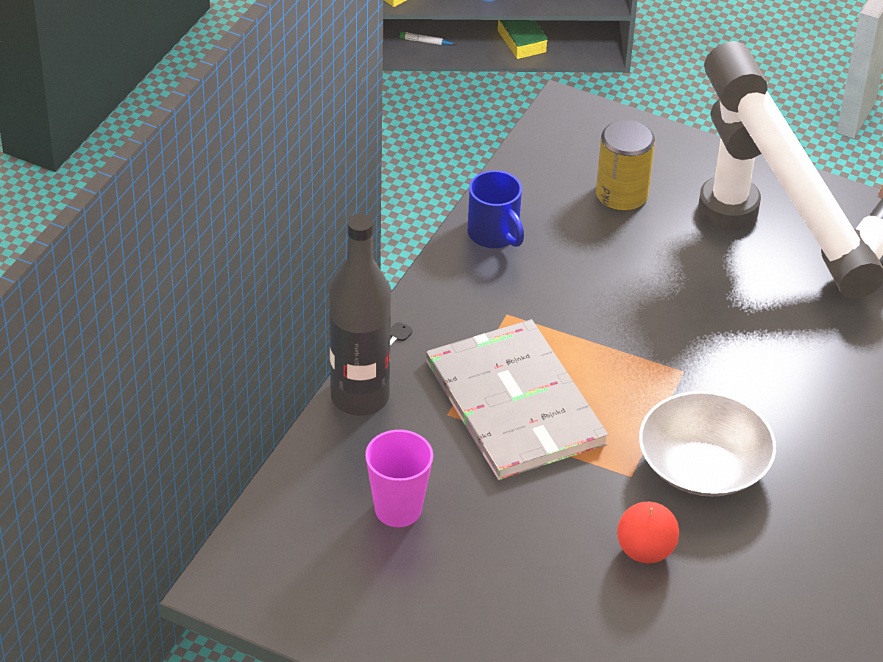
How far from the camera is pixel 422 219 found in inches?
170.08

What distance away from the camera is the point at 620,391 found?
2.980 meters

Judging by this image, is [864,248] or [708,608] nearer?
[708,608]

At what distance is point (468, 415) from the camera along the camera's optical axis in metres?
2.917

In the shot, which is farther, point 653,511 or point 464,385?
point 464,385

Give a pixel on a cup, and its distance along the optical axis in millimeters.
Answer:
(399, 475), 2830 millimeters

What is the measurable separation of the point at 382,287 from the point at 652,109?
6.099 feet

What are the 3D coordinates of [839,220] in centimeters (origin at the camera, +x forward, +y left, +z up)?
(306.2, -53.0, 14.7)

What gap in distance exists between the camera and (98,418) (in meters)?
3.075

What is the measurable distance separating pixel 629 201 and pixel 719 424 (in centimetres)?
42.1

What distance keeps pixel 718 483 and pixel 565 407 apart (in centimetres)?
21.9

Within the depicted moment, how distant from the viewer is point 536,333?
9.919ft

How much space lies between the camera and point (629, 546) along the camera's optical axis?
9.017 feet

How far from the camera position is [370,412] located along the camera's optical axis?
2.939 metres

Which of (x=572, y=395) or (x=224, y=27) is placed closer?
(x=572, y=395)

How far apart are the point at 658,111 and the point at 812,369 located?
161.7 centimetres

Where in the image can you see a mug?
[495, 210]

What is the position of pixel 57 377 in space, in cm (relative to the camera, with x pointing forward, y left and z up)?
(292.1, 48.7, -5.9)

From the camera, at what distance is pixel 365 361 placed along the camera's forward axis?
2.869 meters
